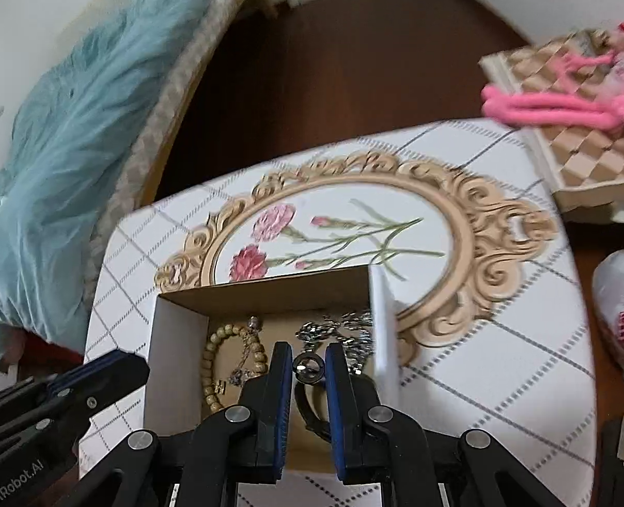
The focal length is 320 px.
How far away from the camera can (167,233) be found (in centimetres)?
37.4

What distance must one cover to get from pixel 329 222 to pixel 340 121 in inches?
32.46

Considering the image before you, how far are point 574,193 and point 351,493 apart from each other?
0.57 metres

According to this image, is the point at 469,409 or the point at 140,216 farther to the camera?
the point at 140,216

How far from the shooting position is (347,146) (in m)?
0.32

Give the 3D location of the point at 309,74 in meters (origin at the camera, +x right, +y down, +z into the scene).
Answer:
(-0.008, -0.759, 1.195)

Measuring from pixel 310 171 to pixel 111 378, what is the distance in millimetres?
265

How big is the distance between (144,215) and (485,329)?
1.449ft

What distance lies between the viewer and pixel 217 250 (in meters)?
0.33

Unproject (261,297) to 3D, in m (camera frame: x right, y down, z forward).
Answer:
(-0.037, 0.032, 0.231)

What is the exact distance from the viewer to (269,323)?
0.864ft

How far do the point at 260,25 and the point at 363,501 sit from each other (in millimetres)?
2324

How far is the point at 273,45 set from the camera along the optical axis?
146.7cm

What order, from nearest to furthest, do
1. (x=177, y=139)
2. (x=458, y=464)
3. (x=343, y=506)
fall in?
(x=458, y=464) → (x=343, y=506) → (x=177, y=139)

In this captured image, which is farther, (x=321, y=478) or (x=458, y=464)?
(x=321, y=478)

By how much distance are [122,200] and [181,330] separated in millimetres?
383

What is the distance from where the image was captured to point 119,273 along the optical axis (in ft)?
1.27

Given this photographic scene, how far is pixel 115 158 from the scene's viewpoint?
0.49m

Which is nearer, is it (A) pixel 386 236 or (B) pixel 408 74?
(A) pixel 386 236

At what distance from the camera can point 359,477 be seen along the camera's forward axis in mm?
61

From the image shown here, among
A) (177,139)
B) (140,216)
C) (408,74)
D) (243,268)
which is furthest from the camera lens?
(177,139)

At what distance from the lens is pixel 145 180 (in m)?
0.55

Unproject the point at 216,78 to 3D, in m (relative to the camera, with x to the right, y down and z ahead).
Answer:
(-0.526, -0.983, 1.527)
